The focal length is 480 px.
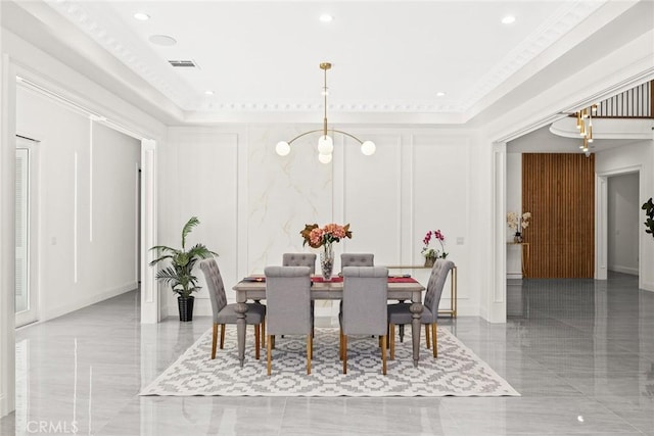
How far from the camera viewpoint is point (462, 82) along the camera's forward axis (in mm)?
5672

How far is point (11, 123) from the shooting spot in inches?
133

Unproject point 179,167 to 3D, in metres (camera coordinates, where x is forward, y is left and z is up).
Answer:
(7.07, 2.16, 0.73)

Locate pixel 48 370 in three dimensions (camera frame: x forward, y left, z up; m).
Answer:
(4.36, 2.51, -1.37)

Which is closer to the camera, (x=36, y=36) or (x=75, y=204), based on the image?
(x=36, y=36)

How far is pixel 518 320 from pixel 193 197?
16.2 ft

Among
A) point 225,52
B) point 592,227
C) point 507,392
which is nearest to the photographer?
point 507,392

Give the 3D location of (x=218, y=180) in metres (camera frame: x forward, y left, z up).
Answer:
(7.08, 1.59, 0.55)

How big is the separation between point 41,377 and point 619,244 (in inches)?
513

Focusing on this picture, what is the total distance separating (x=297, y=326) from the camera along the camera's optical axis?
429 centimetres

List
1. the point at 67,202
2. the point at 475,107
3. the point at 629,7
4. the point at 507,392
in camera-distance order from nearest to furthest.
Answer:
1. the point at 629,7
2. the point at 507,392
3. the point at 475,107
4. the point at 67,202

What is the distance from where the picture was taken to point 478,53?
4684mm

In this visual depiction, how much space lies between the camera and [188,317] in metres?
6.63

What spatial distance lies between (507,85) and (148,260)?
5.09 m

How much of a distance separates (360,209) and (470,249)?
1.75m

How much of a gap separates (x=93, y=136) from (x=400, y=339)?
5.98 m

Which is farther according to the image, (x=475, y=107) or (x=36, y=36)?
(x=475, y=107)

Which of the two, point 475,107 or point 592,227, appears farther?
point 592,227

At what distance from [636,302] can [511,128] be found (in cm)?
440

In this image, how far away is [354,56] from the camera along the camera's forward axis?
475cm

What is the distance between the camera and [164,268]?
22.6 feet

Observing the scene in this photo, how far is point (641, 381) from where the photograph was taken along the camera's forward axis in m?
4.11

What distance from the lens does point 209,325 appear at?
6.39m
